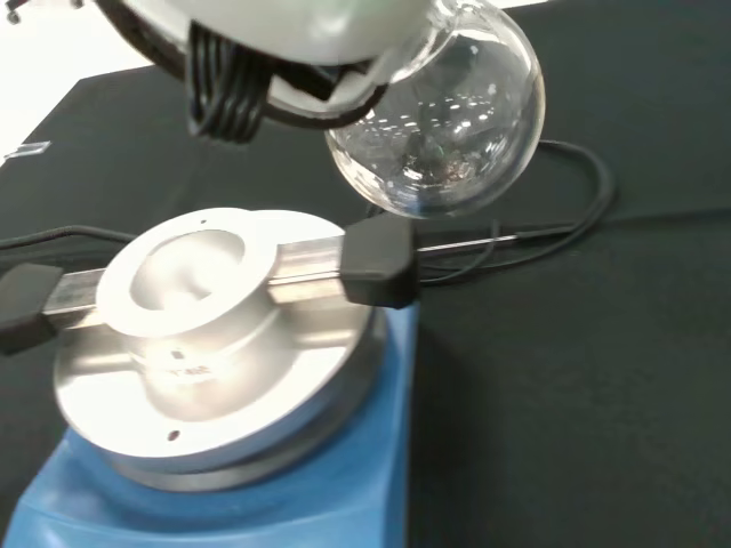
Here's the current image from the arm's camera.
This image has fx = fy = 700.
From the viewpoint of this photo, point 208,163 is 58.5 cm away.
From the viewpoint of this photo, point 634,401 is 33.2 cm away.
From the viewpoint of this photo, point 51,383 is 42.9 cm away.
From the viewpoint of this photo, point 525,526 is 29.8 cm away.
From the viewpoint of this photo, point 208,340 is 26.7 cm away.
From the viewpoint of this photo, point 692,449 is 30.9 cm away.
